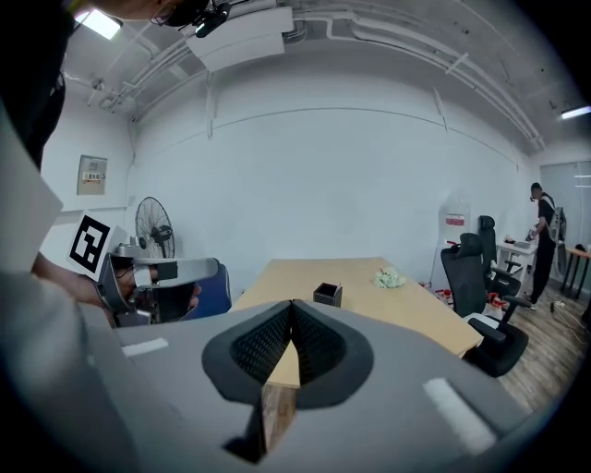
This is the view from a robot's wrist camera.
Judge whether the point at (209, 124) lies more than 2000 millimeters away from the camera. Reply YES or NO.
NO
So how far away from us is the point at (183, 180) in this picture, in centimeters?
approximately 128.7 centimeters
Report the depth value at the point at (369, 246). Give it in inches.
approximately 44.5 inches
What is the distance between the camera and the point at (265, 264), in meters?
approximately 1.273 meters
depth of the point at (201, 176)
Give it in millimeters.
approximately 1250 millimeters
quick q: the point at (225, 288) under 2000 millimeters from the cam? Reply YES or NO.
YES
